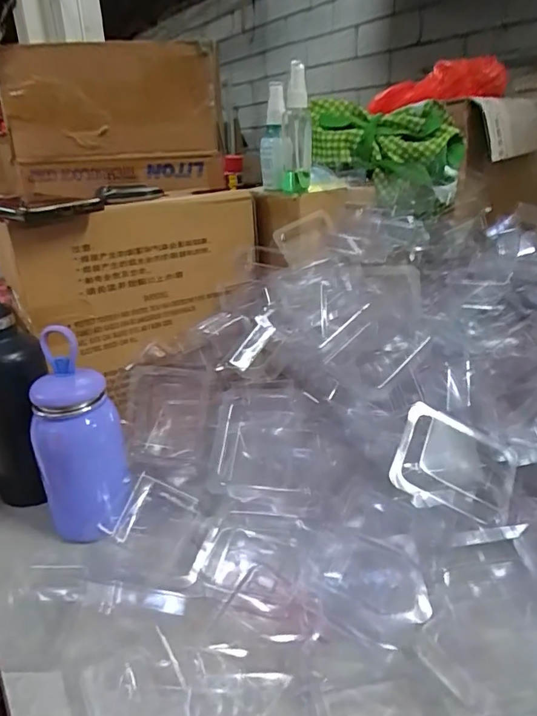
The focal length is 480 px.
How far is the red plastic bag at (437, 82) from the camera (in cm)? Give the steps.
Endpoints: (367, 105), (507, 83)
Physical size ≈ 20.8 cm
Apparent size = √((507 − 367)² + (105 − 83)²) = 142 px
Distance = focal length × physical size ÷ apparent size = 480 × 20.8 ÷ 142 = 70.3 cm
